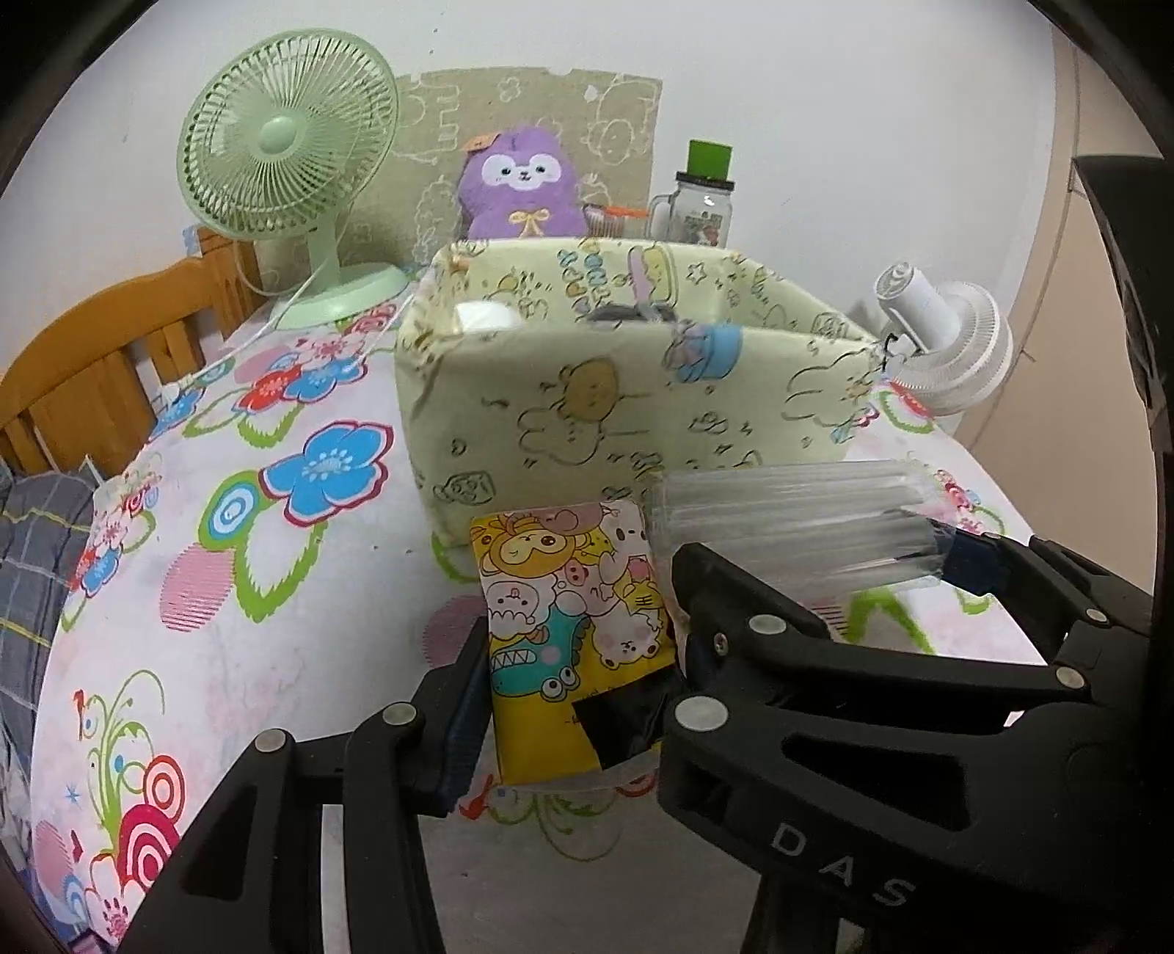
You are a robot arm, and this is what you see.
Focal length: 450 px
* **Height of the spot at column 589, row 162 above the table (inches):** 5.4
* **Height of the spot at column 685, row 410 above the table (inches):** 2.8
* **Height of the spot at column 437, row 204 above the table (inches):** 3.3
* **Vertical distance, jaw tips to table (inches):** 1.5
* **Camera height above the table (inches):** 6.1
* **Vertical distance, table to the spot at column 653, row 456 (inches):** 1.9
